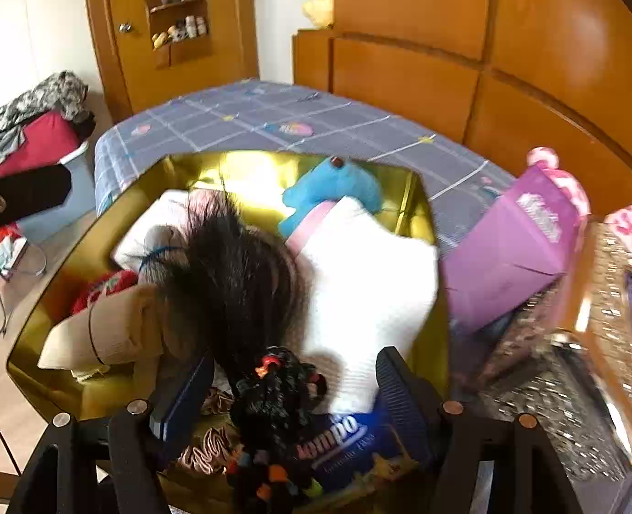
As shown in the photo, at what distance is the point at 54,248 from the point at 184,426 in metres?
1.526

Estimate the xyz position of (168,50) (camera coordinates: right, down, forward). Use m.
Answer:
(-0.853, -1.278, 1.201)

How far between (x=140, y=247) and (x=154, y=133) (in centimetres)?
40.6

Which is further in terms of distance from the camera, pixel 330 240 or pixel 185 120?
pixel 185 120

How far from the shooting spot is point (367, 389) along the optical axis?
0.402 feet

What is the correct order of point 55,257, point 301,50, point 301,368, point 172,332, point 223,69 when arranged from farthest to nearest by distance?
1. point 223,69
2. point 55,257
3. point 301,50
4. point 172,332
5. point 301,368

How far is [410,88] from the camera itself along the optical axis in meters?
0.482

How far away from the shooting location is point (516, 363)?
108 millimetres

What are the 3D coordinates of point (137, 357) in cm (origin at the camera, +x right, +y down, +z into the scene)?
(-10.0, 5.6, 12.8)

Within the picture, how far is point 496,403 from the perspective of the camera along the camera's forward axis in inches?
4.63

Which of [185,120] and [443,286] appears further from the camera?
[185,120]

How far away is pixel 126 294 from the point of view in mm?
138

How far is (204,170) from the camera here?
291 millimetres

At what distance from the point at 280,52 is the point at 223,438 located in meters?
1.907

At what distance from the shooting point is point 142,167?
367 mm

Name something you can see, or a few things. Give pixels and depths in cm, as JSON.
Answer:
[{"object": "purple box", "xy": [512, 251], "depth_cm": 14.0}, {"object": "white cloth", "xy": [364, 283], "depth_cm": 16.8}, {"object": "black hairpiece", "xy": [245, 283], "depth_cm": 14.4}, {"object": "gold tray", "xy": [80, 268], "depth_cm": 18.3}, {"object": "beige cloth roll", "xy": [112, 329], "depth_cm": 12.5}]

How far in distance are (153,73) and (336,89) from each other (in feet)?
4.465

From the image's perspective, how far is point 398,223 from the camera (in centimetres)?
26.7
